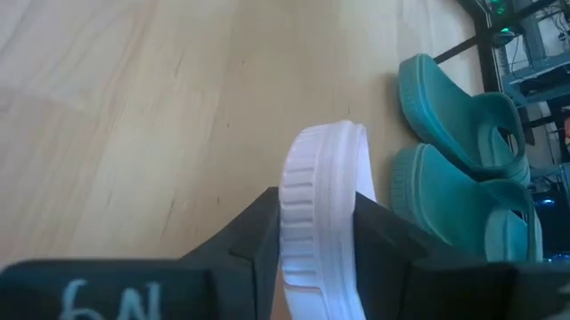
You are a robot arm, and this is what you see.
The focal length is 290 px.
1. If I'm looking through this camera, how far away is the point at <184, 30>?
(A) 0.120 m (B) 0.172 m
(B) 0.172 m
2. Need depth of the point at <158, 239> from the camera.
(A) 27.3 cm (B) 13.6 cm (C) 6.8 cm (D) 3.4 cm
(B) 13.6 cm
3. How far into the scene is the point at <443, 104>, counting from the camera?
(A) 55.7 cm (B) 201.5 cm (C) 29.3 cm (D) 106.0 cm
(C) 29.3 cm
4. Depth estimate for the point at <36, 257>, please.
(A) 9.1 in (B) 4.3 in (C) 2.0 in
(B) 4.3 in
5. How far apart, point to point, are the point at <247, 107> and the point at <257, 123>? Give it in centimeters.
1.2 cm
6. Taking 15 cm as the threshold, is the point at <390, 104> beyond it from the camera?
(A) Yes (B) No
(A) Yes
